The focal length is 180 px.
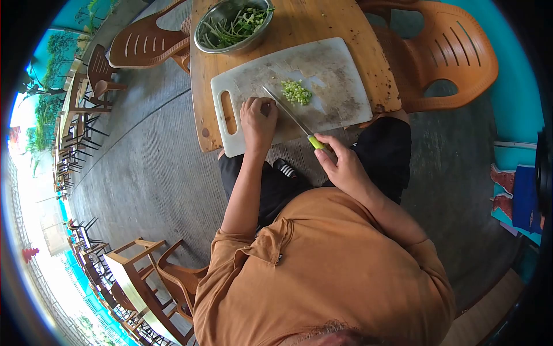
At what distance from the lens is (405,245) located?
0.894ft

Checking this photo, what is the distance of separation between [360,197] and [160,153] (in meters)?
1.50

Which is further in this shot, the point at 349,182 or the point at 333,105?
the point at 333,105

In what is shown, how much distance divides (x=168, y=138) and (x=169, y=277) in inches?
40.83

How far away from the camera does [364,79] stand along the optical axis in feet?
1.23

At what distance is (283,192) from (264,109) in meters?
0.25

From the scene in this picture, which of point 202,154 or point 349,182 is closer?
point 349,182

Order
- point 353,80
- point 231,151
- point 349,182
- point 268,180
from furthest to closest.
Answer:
point 268,180 → point 231,151 → point 353,80 → point 349,182

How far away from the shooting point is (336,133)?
969 millimetres

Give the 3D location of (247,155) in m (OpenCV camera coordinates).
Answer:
(-0.075, -0.039, 0.398)

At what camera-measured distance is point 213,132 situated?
0.48m

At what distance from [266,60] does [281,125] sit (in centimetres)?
19.0

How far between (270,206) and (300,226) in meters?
0.19

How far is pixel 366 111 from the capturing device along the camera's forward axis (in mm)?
376

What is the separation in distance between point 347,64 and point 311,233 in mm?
408

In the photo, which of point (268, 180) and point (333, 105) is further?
point (268, 180)

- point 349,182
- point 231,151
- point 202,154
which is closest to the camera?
point 349,182

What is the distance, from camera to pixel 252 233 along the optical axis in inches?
16.07

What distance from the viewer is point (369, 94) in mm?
379

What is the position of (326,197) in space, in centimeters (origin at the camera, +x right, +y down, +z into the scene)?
(10.2, 5.6, 37.6)

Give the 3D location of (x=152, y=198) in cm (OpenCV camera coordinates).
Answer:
(-118.4, 24.7, 131.6)

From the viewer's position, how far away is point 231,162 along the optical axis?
1.933ft

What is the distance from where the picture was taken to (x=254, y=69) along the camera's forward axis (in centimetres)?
41.8
